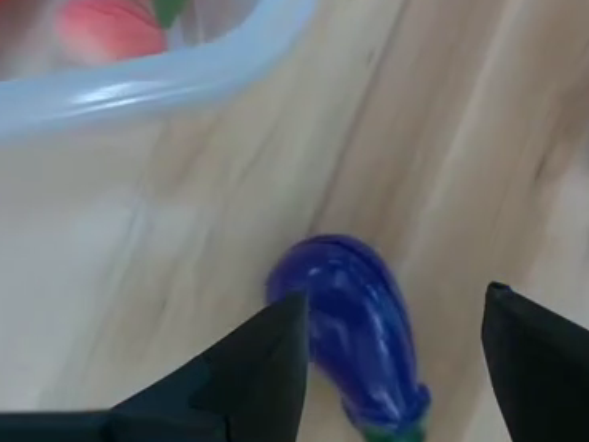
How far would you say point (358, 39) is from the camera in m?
0.169

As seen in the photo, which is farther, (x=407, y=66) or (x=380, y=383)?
(x=407, y=66)

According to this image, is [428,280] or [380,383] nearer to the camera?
[380,383]

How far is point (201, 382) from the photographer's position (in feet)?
0.220

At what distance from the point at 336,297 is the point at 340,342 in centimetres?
1.3

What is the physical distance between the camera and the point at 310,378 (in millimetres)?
168

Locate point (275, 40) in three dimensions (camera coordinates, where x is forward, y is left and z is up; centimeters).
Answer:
(8.1, 0.3, 2.8)

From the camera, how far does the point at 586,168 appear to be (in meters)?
0.177

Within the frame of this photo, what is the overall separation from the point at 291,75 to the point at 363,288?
73mm

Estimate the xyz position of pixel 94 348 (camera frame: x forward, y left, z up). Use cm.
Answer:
(16.3, 6.0, -3.9)

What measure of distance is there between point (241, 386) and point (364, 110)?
0.122 m

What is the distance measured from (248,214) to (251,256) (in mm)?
13

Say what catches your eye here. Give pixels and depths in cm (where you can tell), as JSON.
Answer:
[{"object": "clear tupperware", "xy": [133, 80]}, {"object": "purple eggplant", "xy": [353, 326], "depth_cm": 14.0}]

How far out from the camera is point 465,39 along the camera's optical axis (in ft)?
0.566

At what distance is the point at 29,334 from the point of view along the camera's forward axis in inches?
6.35

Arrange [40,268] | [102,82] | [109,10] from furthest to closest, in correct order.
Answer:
1. [40,268]
2. [109,10]
3. [102,82]

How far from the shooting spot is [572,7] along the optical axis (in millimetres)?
176

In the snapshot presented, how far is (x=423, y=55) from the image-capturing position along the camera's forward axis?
6.74 inches
